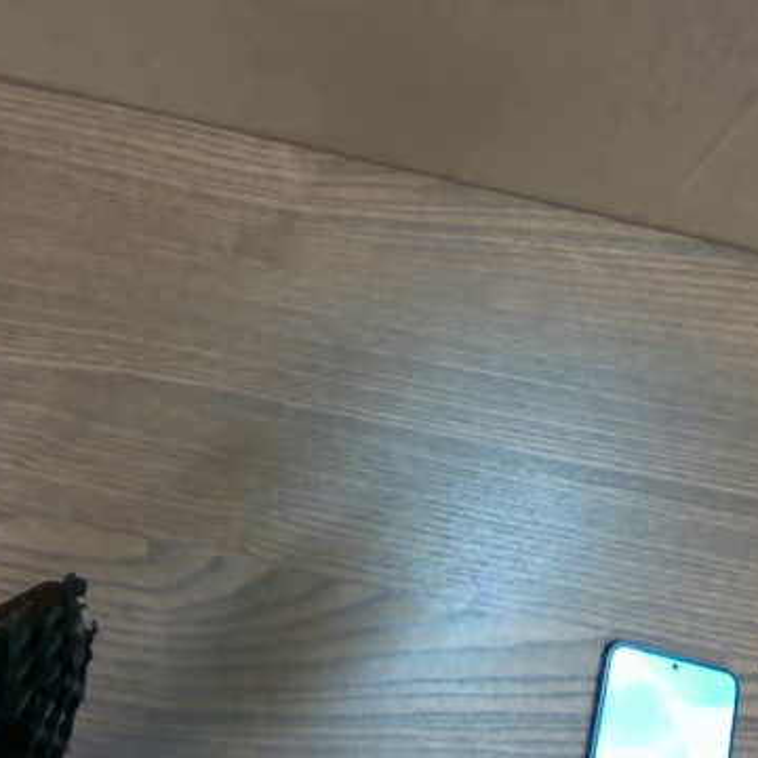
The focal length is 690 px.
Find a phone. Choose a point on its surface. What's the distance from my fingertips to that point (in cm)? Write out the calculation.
Where the fingertips would meet: at (407, 622), depth ≈ 9.5 cm
Phone: at (668, 702), depth ≈ 37.1 cm
Ahead = object depth - fingertip depth = 37.1 - 9.5 = 27.6 cm
Right of the fingertips ≈ 13.9 cm
Down from the fingertips ≈ 14.2 cm
Distance = √(ahead² + right² + down²) = √(27.6² + 13.9² + 14.2²) = 34.0 cm
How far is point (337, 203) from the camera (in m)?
0.43
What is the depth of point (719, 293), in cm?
44.1
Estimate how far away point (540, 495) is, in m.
0.40
